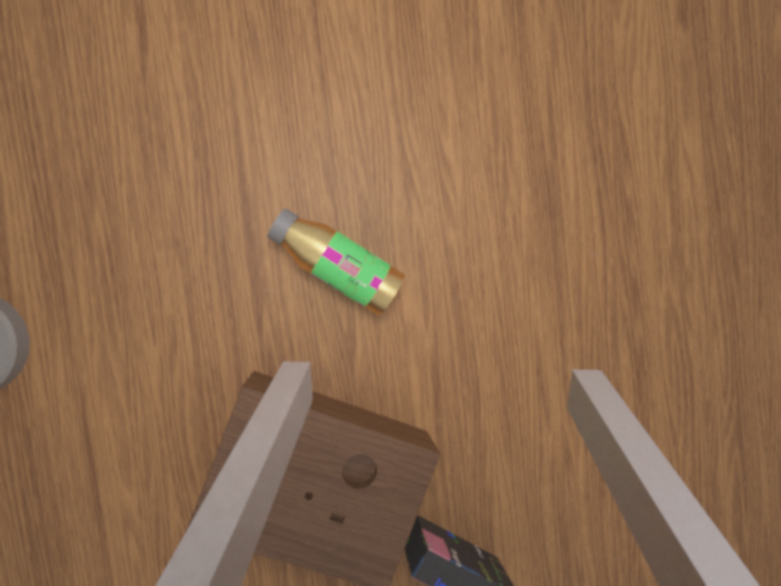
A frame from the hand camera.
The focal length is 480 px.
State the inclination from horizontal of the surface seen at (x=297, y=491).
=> 0°
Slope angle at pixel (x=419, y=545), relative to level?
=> 90°
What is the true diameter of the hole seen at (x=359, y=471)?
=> 2.9 centimetres
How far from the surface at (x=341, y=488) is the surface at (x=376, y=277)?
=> 17.6 centimetres
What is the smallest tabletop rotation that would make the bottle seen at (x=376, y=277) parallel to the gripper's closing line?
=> 31°
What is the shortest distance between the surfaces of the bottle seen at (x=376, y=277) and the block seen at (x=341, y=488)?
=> 8.8 centimetres
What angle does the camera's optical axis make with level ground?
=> 82°
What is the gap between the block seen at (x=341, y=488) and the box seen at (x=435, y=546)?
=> 1.5 centimetres
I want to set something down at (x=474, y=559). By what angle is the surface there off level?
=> 90°
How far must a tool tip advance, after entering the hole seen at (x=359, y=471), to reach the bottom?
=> 1.2 centimetres
